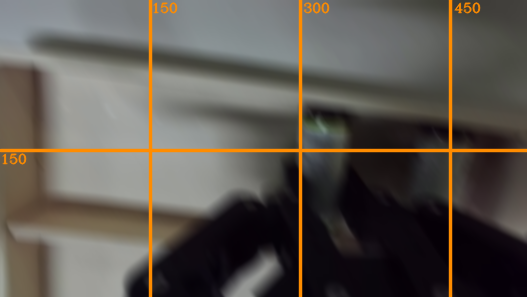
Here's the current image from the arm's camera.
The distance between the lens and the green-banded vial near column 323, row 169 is 14.9 centimeters.
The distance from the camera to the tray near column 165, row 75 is 13.9 centimeters.
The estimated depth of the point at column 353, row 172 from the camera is 15.5 centimeters.
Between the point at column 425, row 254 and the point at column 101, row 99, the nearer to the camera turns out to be the point at column 425, row 254.
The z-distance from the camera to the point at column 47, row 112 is 16.1 centimeters.
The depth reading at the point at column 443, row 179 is 14.8 centimeters.
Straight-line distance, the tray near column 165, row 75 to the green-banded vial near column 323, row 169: 8.7 centimeters.
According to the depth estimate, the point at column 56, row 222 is 16.2 centimeters from the camera.
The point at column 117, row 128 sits 16.4 centimeters from the camera.
